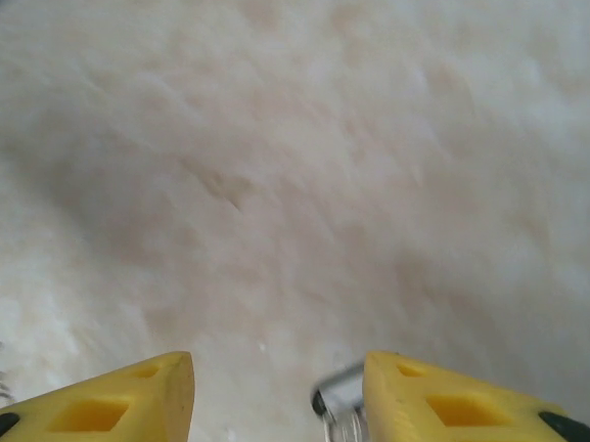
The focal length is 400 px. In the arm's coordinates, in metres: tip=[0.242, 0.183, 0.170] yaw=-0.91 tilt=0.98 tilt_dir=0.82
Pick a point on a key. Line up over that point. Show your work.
Key: at (339, 404)
Spot straight below the gripper: (344, 413)
Offset right in the image ≈ -0.002 m
Offset up in the image ≈ 0.004 m
Image right, in the arm's axes = (cos(yaw), sin(yaw)) = (cos(-0.91), sin(-0.91)) = (0.614, -0.790)
Image up, in the arm's axes = (-sin(yaw), cos(yaw)) = (0.790, 0.614)
Move = offset right × image right + offset up × image up = -0.002 × (0.614, -0.790) + 0.004 × (0.790, 0.614) = (0.002, 0.004) m
Goal = tip + move = (0.242, 0.183) + (0.002, 0.004) = (0.244, 0.187) m
Distance to move = √(0.002² + 0.004²) = 0.004 m
Already lined up (within 0.02 m)? 0.004 < 0.02, so yes
